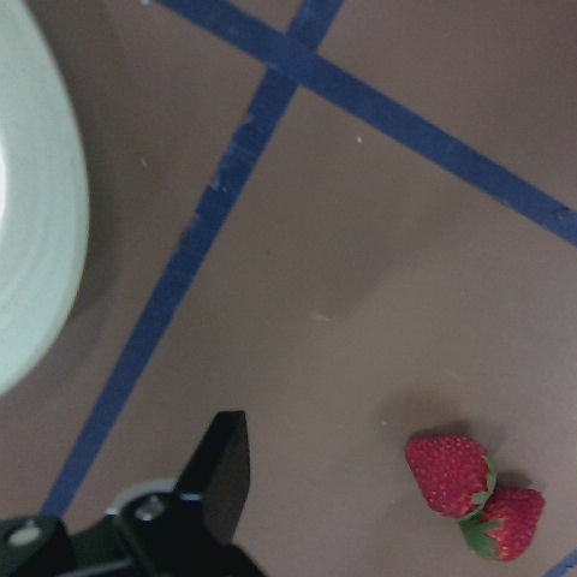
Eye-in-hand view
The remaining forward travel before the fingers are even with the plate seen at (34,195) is 1.1cm.
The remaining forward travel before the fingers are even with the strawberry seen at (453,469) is 5.0cm.
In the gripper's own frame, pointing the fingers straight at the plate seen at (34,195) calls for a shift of 10.8cm to the left and 6.3cm up.
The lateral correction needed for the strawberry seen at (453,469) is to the right.
